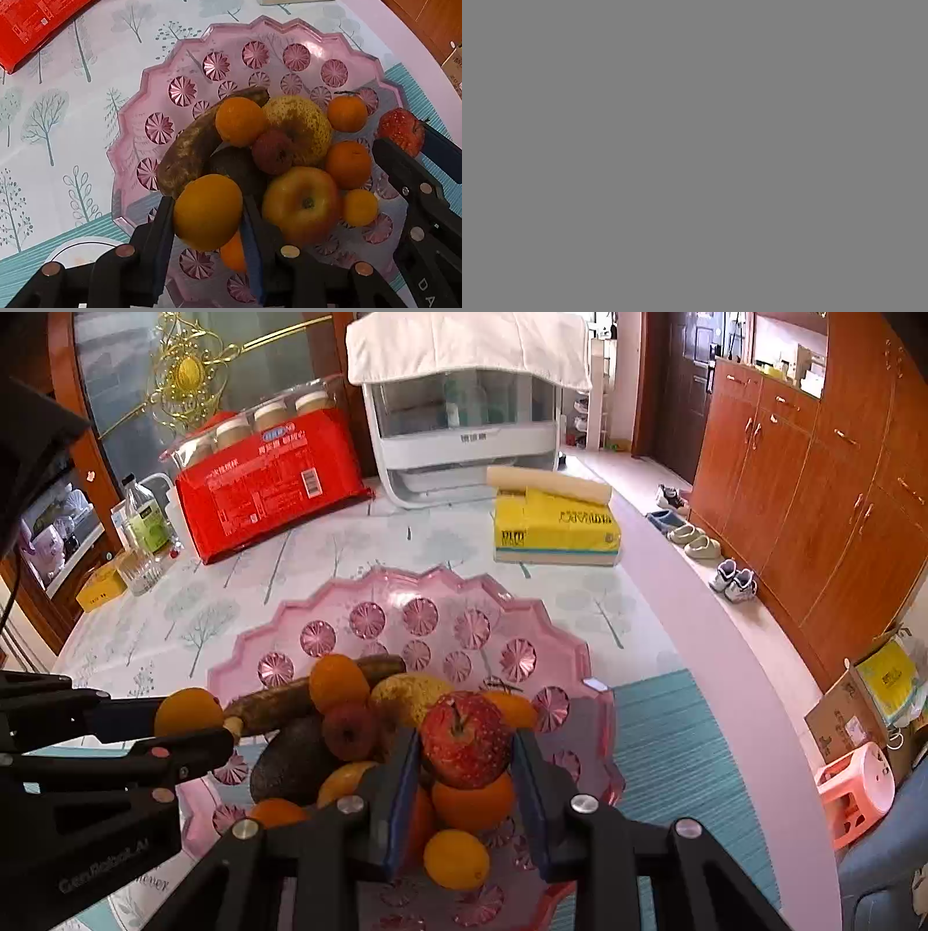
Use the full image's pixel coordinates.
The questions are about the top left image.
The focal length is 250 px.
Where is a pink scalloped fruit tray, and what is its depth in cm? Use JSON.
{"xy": [233, 50], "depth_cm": 23.7}
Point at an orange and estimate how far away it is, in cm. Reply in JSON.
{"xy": [207, 211], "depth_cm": 10.1}
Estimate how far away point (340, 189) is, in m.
0.19
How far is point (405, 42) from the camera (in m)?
0.28
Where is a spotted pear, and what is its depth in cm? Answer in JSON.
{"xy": [306, 127], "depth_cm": 18.7}
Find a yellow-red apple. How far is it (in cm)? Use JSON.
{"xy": [302, 203], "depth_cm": 17.0}
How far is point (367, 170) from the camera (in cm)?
17.7
